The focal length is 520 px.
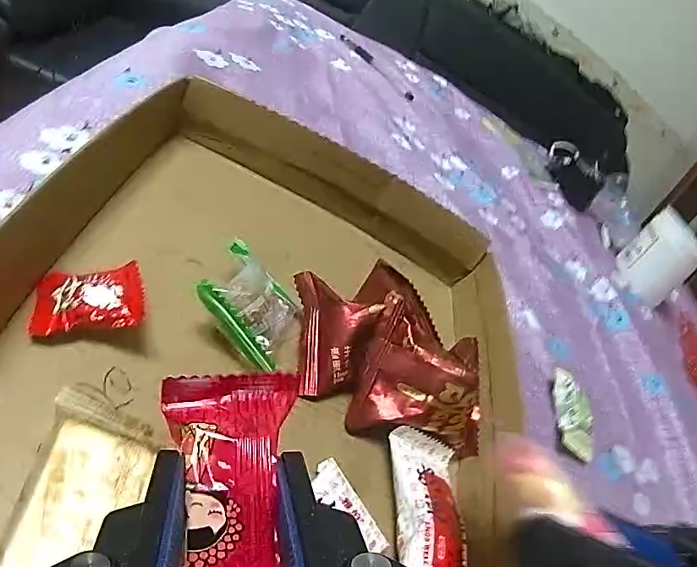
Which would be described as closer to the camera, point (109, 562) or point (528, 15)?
point (109, 562)

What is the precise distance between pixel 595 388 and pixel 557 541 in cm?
27.6

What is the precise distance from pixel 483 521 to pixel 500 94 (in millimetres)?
1564

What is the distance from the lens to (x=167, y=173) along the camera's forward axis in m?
0.25

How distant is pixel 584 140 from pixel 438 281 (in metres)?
1.56

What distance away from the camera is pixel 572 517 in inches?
5.31

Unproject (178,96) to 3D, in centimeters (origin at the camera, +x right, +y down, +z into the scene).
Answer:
(-8.7, -10.4, 26.0)

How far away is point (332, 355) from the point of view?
0.20 metres

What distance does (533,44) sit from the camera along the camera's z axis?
152.0cm

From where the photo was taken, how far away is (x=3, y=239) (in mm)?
136

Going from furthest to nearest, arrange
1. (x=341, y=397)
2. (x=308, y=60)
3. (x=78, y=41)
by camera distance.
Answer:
(x=78, y=41), (x=308, y=60), (x=341, y=397)

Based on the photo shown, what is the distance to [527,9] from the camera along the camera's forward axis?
60.75 inches

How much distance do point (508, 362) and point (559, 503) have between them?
11.4 cm

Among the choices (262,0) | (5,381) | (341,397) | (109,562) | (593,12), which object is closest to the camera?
(109,562)

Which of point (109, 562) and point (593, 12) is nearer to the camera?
point (109, 562)

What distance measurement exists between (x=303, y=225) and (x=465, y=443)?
0.14 meters

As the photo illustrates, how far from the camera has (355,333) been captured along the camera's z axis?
20.4 cm

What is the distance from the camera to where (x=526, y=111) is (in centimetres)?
155.4

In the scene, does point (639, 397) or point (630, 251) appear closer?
point (639, 397)

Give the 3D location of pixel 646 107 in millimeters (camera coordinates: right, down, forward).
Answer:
(1172, -687, 1688)

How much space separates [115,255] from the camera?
0.647ft

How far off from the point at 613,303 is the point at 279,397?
0.44m

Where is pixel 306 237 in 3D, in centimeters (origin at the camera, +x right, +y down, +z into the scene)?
(-2.2, -2.5, 27.8)
